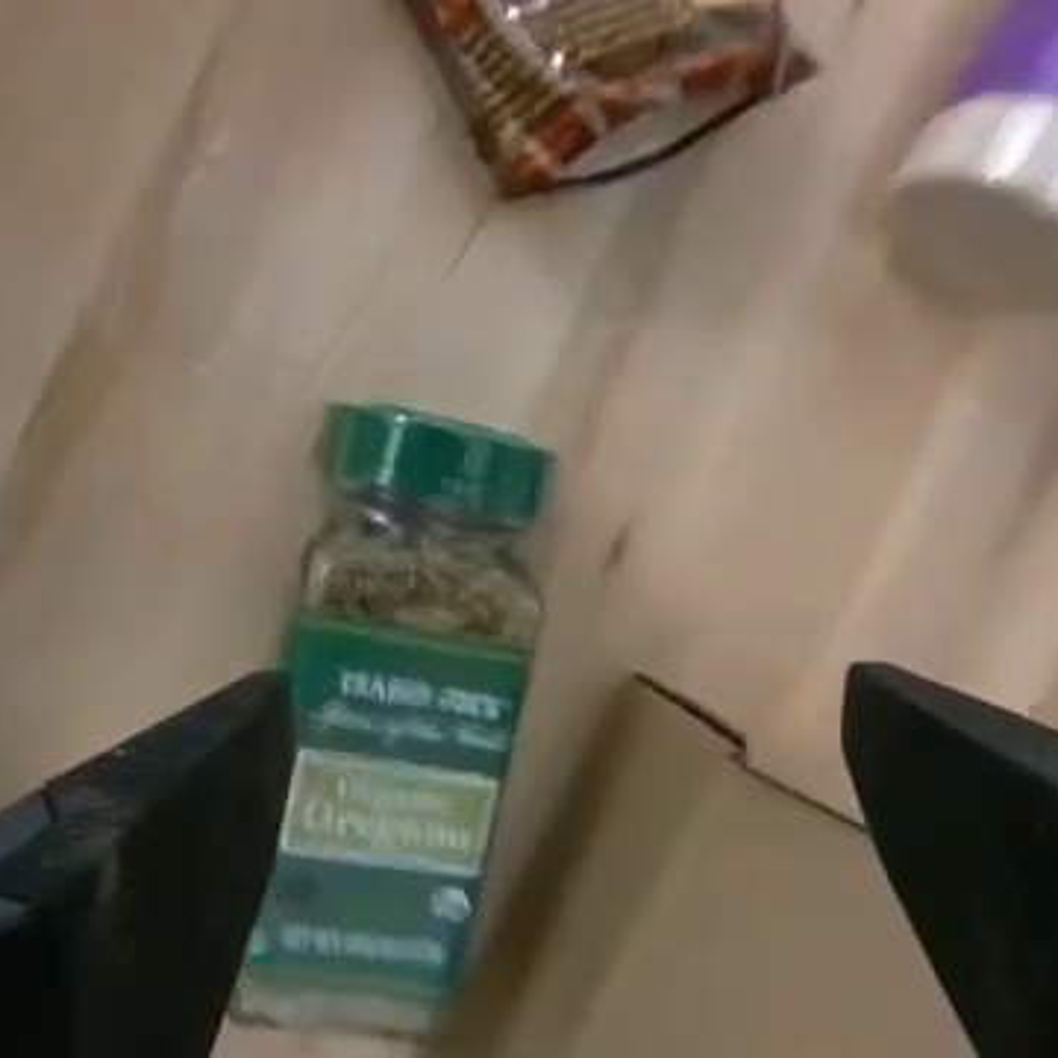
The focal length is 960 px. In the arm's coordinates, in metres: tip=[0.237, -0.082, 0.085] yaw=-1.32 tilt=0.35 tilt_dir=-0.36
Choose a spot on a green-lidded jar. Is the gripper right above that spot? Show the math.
Green-lidded jar: at (404, 706)
Spot straight below the gripper: (465, 629)
Gap right in the image: about -0.011 m
Gap up in the image: about -0.013 m
Image right, in the arm's axes = (cos(yaw), sin(yaw)) = (cos(-1.32), sin(-1.32)) = (0.248, -0.969)
Image up, in the arm's axes = (-sin(yaw), cos(yaw)) = (0.969, 0.248)
Move = gap right * image right + gap up * image up = -0.011 * (0.248, -0.969) + (-0.013) * (0.969, 0.248) = (-0.015, 0.007) m
Goal = tip + move = (0.237, -0.082) + (-0.015, 0.007) = (0.222, -0.075) m
Length of the move = sqrt((-0.015)^2 + 0.007^2) = 0.017 m
Lined up (within 0.02 m)? 0.017 < 0.02, so yes
